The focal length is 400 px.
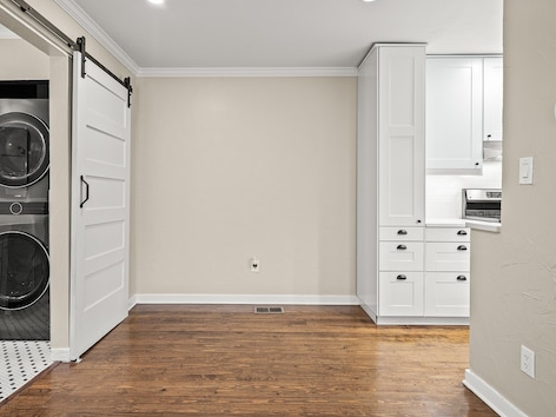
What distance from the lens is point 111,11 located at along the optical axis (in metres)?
2.80

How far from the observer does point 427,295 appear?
362 centimetres

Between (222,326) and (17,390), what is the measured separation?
5.24ft

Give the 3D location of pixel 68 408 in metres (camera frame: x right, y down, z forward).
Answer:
(-1.11, 1.06, 2.10)

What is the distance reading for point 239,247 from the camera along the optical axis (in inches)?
167

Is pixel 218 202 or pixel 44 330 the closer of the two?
pixel 44 330

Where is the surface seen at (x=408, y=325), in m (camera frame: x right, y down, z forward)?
(1.14, 1.03, 3.63)

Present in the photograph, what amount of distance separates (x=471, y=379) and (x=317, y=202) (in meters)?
2.23

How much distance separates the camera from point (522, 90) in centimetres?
203

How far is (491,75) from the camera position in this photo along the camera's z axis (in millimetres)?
3845

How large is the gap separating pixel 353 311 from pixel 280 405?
1982 millimetres

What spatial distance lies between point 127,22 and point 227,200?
192cm

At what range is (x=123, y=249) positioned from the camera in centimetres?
361

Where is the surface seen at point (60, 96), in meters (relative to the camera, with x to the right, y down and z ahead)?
(-1.48, -0.77, 2.65)

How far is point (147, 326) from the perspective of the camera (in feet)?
11.4

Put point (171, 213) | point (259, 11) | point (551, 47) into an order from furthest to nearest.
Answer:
1. point (171, 213)
2. point (259, 11)
3. point (551, 47)

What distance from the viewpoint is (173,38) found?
332 cm

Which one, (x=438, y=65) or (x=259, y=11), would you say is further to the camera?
(x=438, y=65)

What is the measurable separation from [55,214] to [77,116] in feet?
2.28

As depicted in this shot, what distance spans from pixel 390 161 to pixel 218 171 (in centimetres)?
174

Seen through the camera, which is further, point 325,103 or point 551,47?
point 325,103

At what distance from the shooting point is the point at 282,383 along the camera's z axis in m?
2.44

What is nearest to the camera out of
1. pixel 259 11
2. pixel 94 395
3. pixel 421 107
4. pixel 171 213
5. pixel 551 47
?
pixel 551 47
